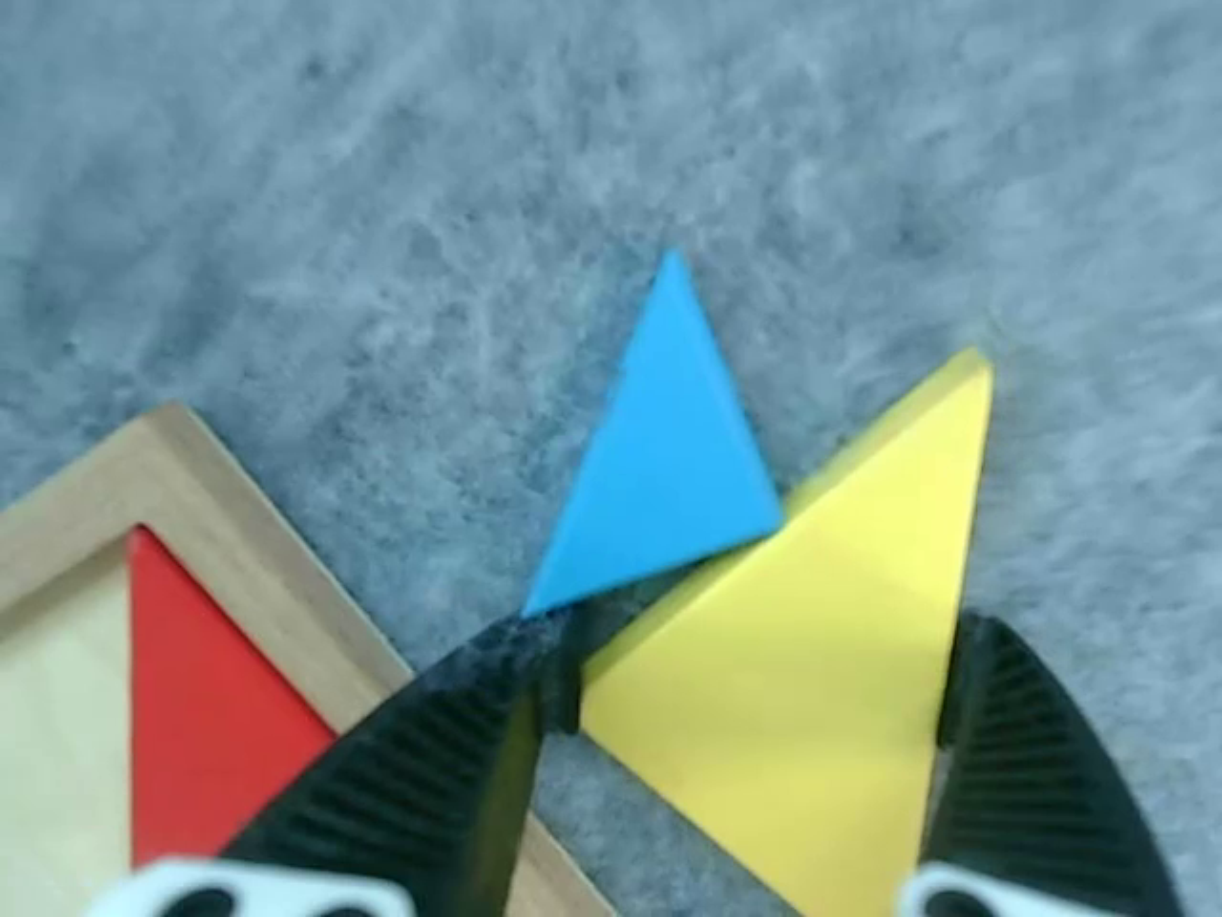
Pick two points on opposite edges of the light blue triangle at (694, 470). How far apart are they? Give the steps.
Real size ≈ 2.3 cm
Opposite edges: (596, 431), (778, 504)
Apparent size = sqrt((778 - 596)^2 + (504 - 431)^2) = 196 px
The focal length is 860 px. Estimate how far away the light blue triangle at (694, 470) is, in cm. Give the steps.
Depth = focal length * real size / apparent size = 860 * 2.3 / 196 = 10.1 cm
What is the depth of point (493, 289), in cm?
10.1
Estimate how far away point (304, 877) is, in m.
0.07
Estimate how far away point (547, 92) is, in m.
0.09
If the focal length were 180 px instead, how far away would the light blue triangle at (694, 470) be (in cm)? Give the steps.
Depth = focal length * real size / apparent size = 180 * 2.3 / 196 = 2.1 cm
